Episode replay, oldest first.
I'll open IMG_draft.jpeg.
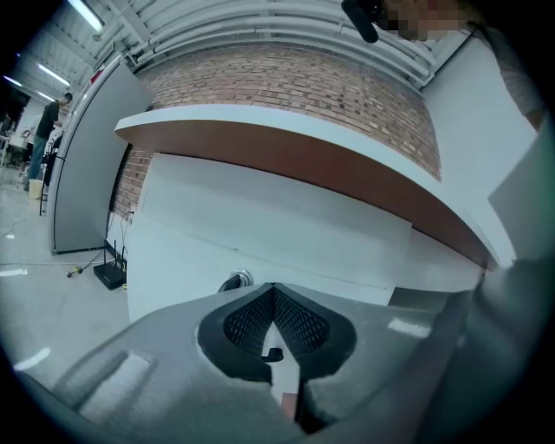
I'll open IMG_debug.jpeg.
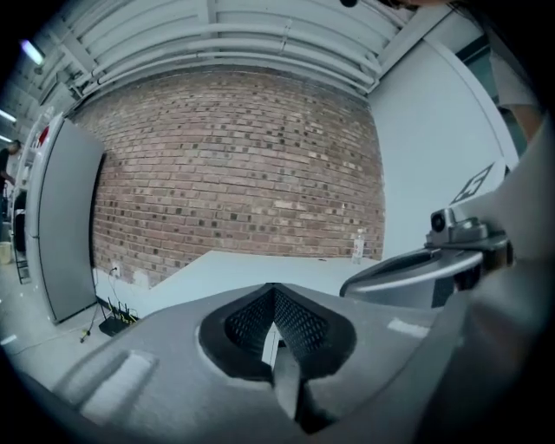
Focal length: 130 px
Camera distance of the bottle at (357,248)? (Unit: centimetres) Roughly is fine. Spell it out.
Seventy-five centimetres
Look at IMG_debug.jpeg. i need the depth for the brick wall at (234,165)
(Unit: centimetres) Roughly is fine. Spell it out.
Eighty-three centimetres
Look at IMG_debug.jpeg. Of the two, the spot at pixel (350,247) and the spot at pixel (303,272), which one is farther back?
The spot at pixel (350,247)
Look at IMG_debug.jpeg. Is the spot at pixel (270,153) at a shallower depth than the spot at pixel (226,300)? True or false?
False
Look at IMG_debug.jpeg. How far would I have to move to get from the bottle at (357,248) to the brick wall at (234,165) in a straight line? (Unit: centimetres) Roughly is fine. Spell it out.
Ninety-eight centimetres
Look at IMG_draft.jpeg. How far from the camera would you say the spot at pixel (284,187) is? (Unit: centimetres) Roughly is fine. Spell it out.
Twelve centimetres
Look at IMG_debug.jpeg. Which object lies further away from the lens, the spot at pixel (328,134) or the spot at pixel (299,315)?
The spot at pixel (328,134)
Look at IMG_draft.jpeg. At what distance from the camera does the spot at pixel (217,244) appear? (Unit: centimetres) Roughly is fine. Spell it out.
Twelve centimetres
